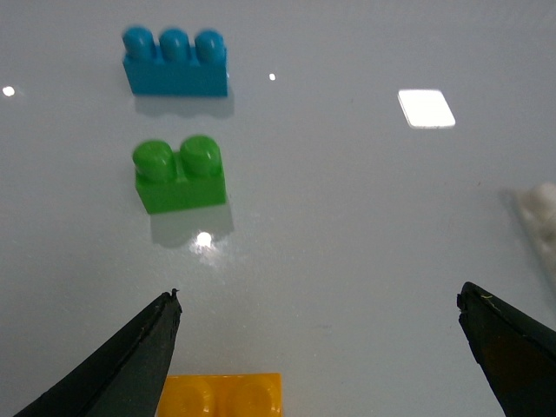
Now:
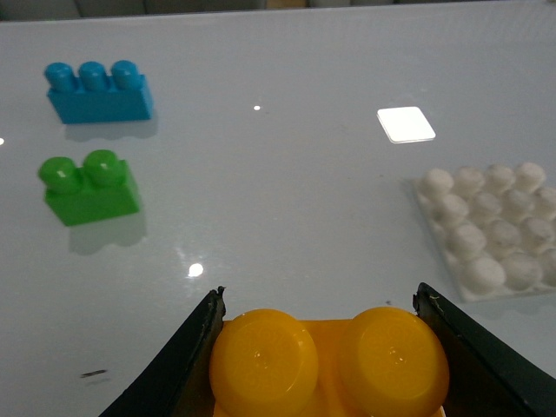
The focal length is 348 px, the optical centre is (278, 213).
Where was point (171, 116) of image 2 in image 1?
[249, 95]
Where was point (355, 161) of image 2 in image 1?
[450, 163]
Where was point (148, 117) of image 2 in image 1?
[225, 95]
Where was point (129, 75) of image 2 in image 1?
[214, 47]
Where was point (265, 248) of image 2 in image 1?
[362, 256]
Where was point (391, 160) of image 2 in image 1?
[488, 165]
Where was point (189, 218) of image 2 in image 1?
[278, 214]
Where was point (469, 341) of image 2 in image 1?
on the gripper
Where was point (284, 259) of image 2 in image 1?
[383, 270]
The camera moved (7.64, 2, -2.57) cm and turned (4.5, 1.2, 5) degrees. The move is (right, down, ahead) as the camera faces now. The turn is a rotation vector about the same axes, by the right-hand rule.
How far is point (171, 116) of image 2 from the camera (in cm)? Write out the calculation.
In image 1: (249, 95)
Lens distortion: small
With the camera's turn undone = (249, 95) rotated by (-4.5, -1.2, -5) degrees = (234, 128)
Shift in x = 234 - 171 = 63 px
Pixels from centre = 234 - 278 = -44 px
Depth = (focal length * move right - pixels from centre * move ahead) / shift = (348 * 7.64 - (-44) * (-2.57)) / 63 = (2658.72 - 113.08) / 63 = 2545.64 / 63 = 40.4 cm
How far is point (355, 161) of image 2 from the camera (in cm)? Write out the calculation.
In image 1: (450, 163)
Lens distortion: small
With the camera's turn undone = (450, 163) rotated by (-4.5, -1.2, -5) degrees = (436, 177)
Shift in x = 436 - 355 = 81 px
Pixels from centre = 436 - 278 = 158 px
Depth = (focal length * move right - pixels from centre * move ahead) / shift = (348 * 7.64 - 158 * (-2.57)) / 81 = (2658.72 - (-406.06)) / 81 = 3064.78 / 81 = 37.8 cm
